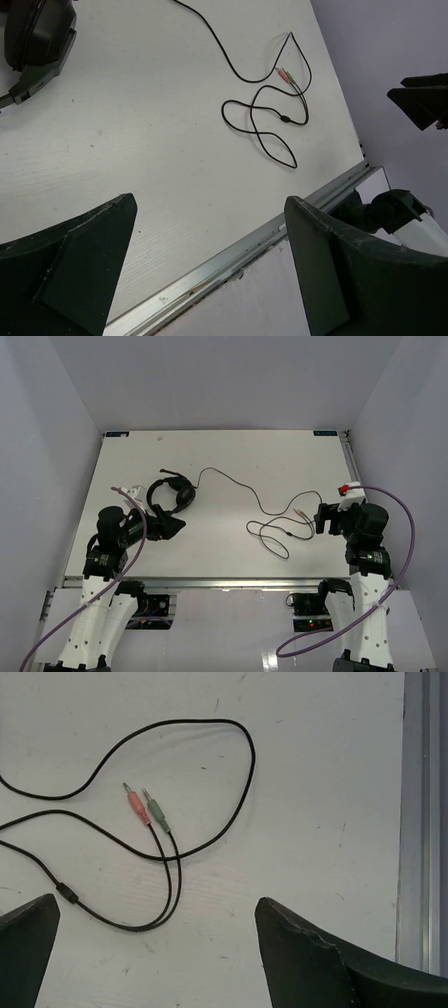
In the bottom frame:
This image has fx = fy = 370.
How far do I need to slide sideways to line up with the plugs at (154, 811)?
left by 1.0 cm
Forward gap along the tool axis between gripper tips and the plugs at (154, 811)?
around 16.7 cm
